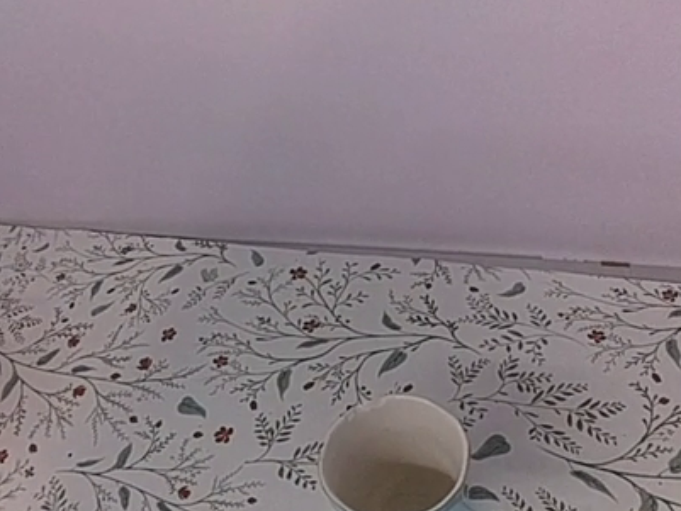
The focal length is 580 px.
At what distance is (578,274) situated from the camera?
1.719 ft

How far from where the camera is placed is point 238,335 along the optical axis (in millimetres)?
543

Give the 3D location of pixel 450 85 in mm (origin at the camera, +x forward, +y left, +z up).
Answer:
(472, -93, 144)

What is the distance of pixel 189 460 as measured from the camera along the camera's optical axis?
1.462 feet

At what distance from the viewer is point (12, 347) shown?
1.924 ft

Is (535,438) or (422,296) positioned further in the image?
(422,296)

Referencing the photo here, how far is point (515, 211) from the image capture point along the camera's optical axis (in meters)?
0.540

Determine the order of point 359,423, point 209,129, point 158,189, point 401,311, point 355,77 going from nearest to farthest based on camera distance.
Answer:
point 359,423, point 355,77, point 401,311, point 209,129, point 158,189

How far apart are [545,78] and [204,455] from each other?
0.417 m

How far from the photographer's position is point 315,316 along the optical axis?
54.5 cm

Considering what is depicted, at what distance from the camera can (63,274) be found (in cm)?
66.7

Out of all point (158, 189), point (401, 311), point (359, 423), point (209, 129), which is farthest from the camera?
point (158, 189)

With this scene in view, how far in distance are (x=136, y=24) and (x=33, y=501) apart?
1.489 feet

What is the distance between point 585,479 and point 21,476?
48.1cm

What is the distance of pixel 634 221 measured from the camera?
0.504 meters

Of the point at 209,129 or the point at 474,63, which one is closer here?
the point at 474,63

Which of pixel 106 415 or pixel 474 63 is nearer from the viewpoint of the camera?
pixel 474 63

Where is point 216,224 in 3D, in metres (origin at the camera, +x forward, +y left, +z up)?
(0.669, 0.145, 0.036)

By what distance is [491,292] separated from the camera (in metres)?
0.526

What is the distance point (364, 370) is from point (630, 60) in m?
0.341

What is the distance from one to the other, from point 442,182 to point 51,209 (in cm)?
54.2

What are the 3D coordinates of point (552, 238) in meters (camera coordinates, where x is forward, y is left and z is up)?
(0.548, -0.210, 0.017)

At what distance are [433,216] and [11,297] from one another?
52.5 centimetres
